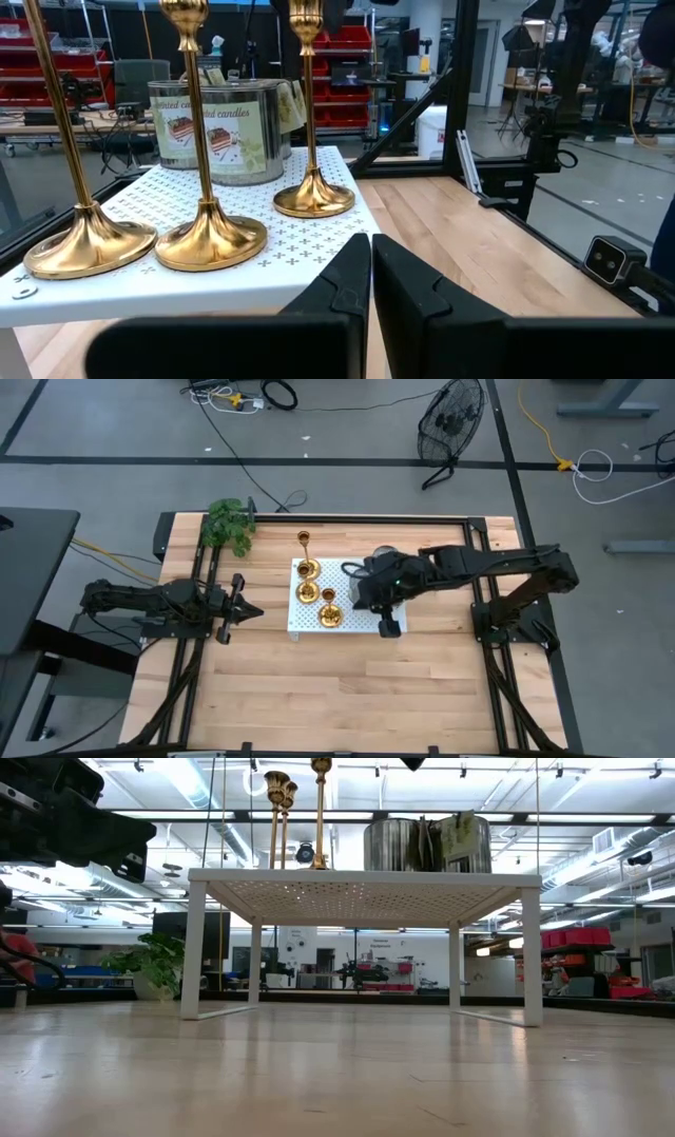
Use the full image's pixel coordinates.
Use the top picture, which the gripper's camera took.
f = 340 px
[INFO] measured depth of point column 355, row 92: 3.7 m
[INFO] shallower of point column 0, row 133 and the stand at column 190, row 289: The stand at column 190, row 289
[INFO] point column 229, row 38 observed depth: 4.2 m
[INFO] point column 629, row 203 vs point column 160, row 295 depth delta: 2.6 m
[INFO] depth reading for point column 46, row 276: 0.2 m
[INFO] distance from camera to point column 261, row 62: 4.1 m
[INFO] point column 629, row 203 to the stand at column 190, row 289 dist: 3.5 m
